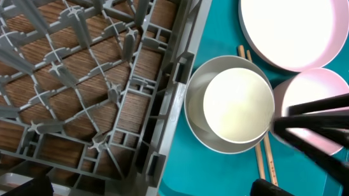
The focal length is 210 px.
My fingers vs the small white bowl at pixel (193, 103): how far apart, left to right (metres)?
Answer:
0.045 meters right, roughly.
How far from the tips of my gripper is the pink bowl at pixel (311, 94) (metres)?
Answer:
That's about 0.284 meters.
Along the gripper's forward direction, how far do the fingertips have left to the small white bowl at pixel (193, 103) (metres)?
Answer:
Roughly 0.138 meters ahead of the tips.
